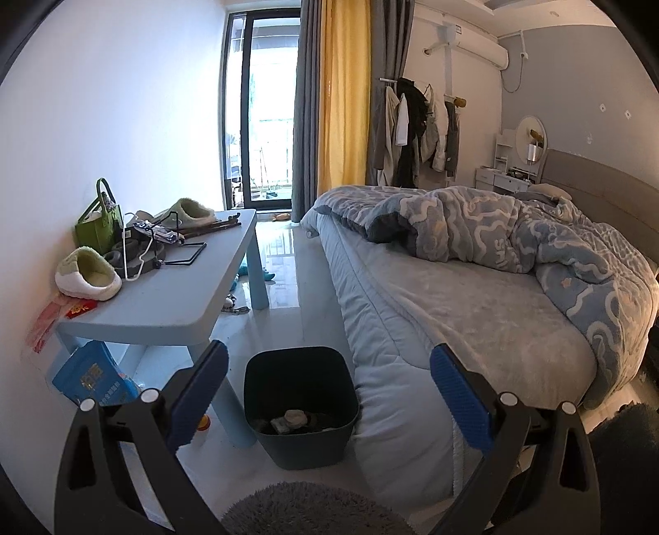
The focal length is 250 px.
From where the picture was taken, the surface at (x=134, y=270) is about 47.9 cm away.
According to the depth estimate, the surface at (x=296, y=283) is 136.0 cm from the camera.
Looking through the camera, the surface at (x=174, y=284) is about 46.7 cm away.
